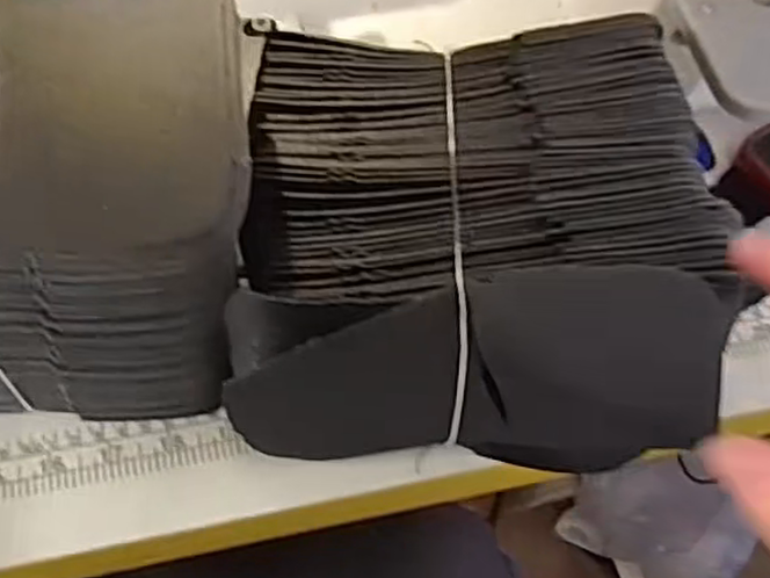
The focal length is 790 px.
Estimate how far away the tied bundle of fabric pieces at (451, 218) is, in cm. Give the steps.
Endpoints: (241, 227), (739, 227)
Real size ≈ 20.6 cm
Size in pixels = 739 - 241 = 498 px
Depth = focal length · real size / size in pixels = 790 · 20.6 / 498 = 32.7 cm
